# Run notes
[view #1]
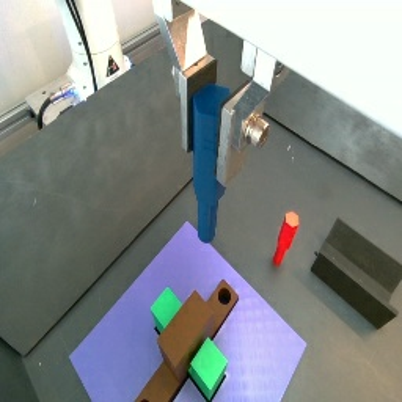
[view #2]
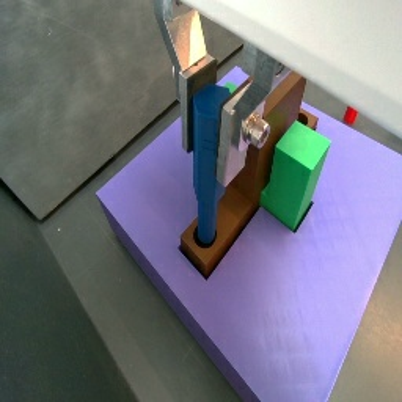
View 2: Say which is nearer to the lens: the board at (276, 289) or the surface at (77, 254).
the board at (276, 289)
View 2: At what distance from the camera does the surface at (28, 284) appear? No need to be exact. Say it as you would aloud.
twenty centimetres
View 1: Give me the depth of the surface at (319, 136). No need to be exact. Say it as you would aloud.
fifty-nine centimetres
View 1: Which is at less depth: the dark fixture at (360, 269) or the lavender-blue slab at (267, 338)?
the lavender-blue slab
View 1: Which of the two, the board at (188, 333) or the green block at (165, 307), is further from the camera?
the green block
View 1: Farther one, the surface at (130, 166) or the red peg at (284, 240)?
the surface at (130, 166)
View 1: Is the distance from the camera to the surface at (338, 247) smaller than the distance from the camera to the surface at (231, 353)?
nope
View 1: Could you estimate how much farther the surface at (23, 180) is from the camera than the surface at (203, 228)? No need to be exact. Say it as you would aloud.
eighteen centimetres
